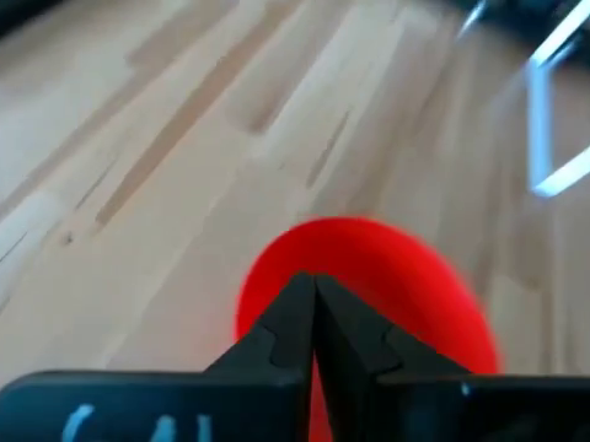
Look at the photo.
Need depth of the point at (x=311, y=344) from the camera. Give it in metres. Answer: I'd estimate 0.069 m.
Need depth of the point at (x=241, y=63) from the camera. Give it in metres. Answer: I'd estimate 0.315 m.
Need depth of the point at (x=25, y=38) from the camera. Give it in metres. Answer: I'd estimate 0.266 m.
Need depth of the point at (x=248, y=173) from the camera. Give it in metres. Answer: I'd estimate 0.256 m.
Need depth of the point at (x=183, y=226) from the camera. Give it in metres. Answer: I'd estimate 0.223 m.
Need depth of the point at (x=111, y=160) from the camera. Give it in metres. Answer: I'd estimate 0.233 m.
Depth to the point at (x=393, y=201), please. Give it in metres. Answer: I'd estimate 0.278 m.
